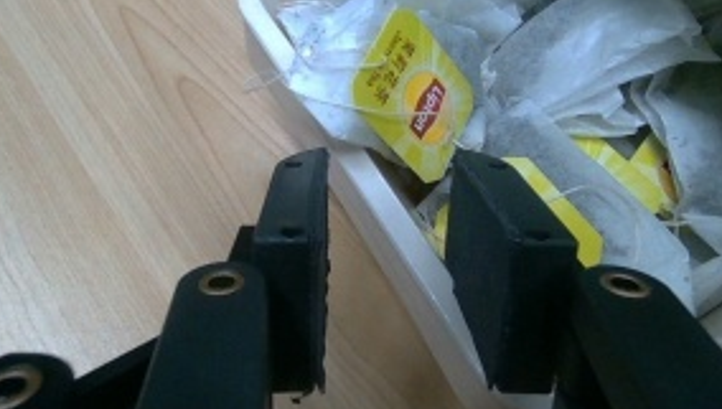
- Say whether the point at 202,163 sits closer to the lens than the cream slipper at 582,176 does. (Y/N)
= not in this picture
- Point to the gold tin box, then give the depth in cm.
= not in view
- From the camera, how far is the point at 708,313, in cm?
= 13.4
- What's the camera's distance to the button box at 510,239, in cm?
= not found
